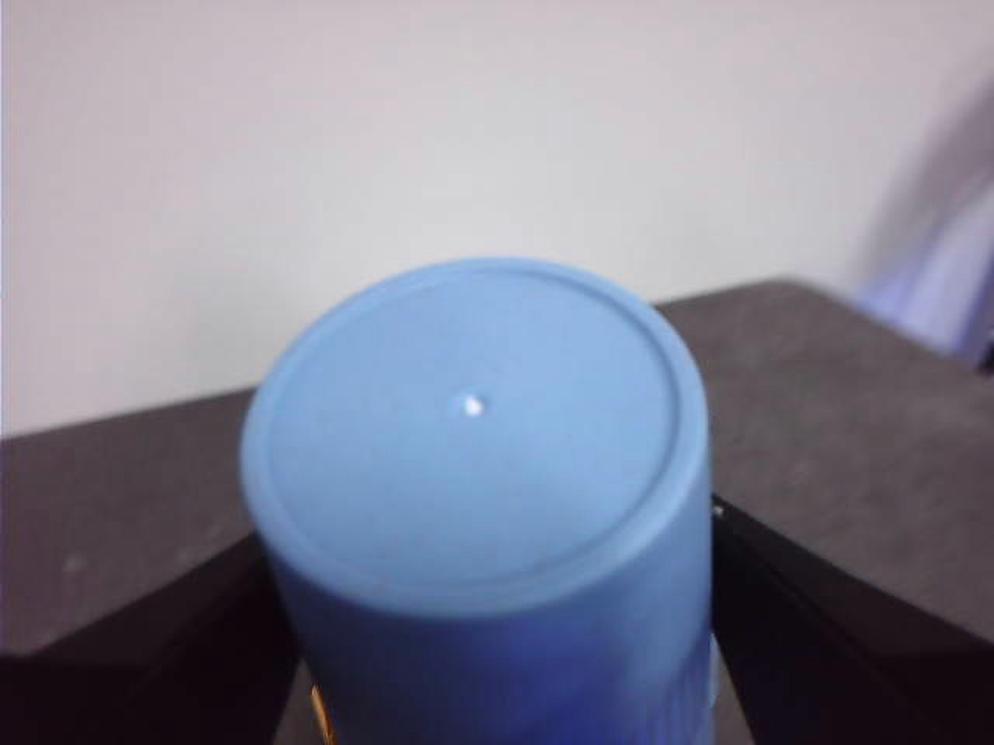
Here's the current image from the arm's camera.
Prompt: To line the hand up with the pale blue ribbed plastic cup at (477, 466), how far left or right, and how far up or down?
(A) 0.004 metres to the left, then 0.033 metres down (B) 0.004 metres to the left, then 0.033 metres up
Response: B

